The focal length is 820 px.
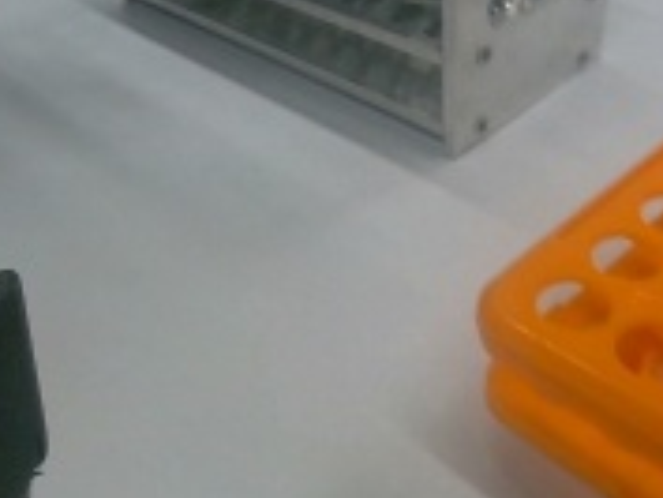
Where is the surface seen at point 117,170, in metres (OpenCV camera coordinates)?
(-0.087, -0.032, 0.342)

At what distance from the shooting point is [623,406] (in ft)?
0.555

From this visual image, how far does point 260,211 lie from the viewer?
31.0 centimetres

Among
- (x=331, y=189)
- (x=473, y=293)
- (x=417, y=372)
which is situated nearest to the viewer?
(x=417, y=372)

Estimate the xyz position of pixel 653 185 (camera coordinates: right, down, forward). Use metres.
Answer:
(0.089, -0.017, 0.220)

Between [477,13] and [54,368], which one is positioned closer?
[54,368]

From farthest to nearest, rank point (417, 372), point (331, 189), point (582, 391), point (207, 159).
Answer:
point (207, 159) → point (331, 189) → point (417, 372) → point (582, 391)

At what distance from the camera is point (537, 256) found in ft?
0.671

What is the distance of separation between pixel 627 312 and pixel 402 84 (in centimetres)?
17.4

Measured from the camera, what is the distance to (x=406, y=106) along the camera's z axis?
0.331 m

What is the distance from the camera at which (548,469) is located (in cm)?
21.1

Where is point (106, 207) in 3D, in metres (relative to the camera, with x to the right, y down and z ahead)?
(-0.086, -0.016, 0.324)

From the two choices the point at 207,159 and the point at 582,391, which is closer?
the point at 582,391

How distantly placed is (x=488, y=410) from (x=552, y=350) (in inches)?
2.08

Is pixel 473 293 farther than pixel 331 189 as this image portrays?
No

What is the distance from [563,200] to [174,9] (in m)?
0.237

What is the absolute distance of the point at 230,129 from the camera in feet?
1.168

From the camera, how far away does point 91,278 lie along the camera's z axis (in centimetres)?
29.2

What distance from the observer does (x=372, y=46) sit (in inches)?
13.61

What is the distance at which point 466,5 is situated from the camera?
286 millimetres

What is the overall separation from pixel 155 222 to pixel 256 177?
0.044 meters

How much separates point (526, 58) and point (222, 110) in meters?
0.133

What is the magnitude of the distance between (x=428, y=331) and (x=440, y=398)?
0.027 m
